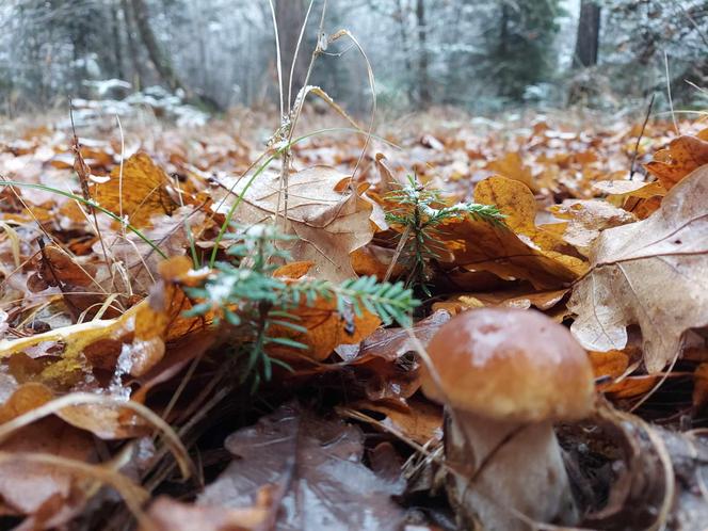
How far should the jaws open to grab the orange leaf @ [137, 191]? I need it in meters. 0.046 m
Identify whichever of the spruce seedling @ [278, 300] and the mushroom cap @ [510, 366] lies farther from the camera. the spruce seedling
Whats the length of the mushroom cap @ [510, 366]
I need it in meters. 0.050 m
Seen from the camera, which is farther off, the orange leaf @ [137, 191] or the oak leaf @ [312, 215]? the orange leaf
